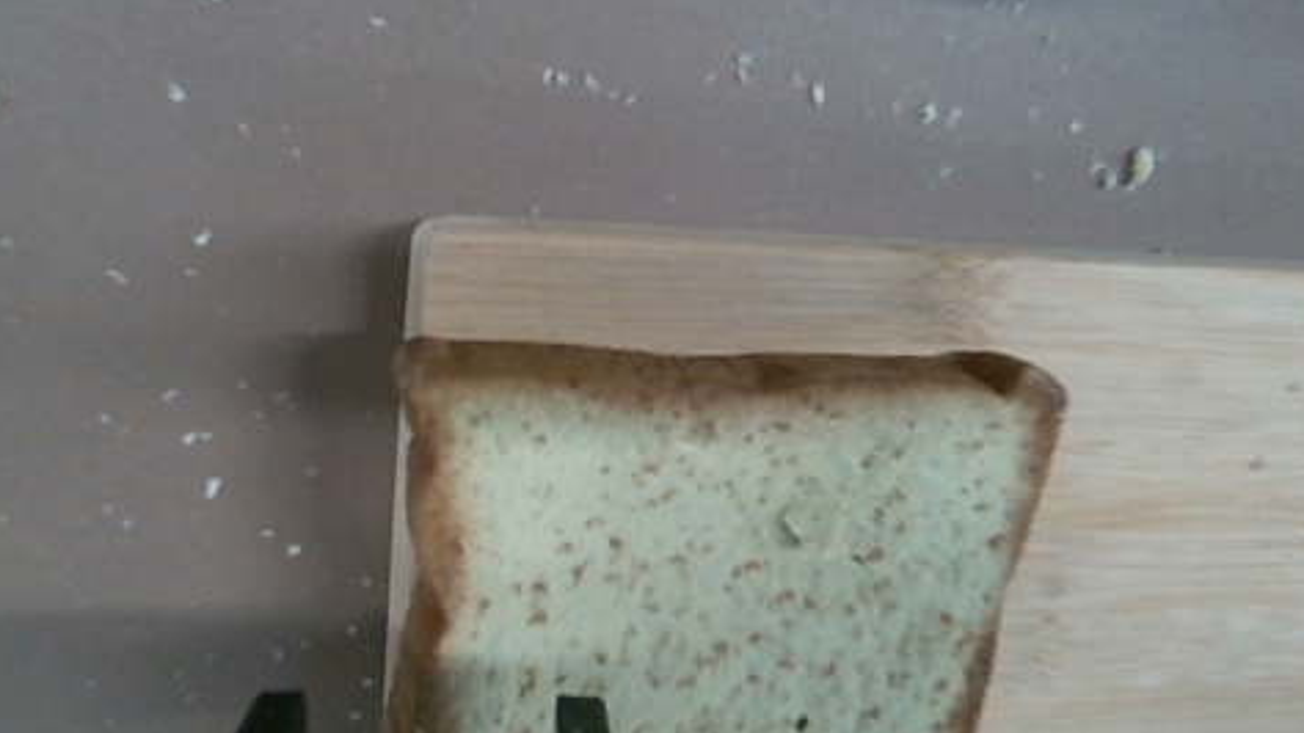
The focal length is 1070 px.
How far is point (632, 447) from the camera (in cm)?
16.9
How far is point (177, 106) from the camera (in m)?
0.173
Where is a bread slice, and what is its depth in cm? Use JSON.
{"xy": [759, 552], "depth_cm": 17.9}
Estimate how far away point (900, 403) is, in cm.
17.9
